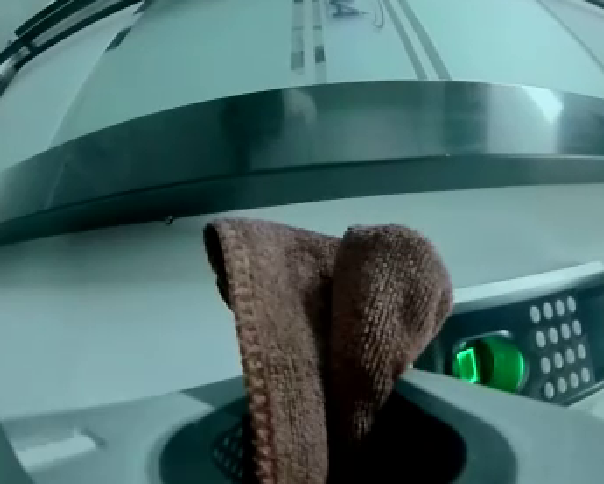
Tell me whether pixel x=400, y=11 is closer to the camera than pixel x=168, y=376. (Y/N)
N
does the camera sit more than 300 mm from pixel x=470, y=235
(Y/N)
N
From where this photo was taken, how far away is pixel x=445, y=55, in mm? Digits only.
297
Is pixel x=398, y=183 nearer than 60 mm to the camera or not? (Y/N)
N
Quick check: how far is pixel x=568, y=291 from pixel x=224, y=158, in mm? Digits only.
220
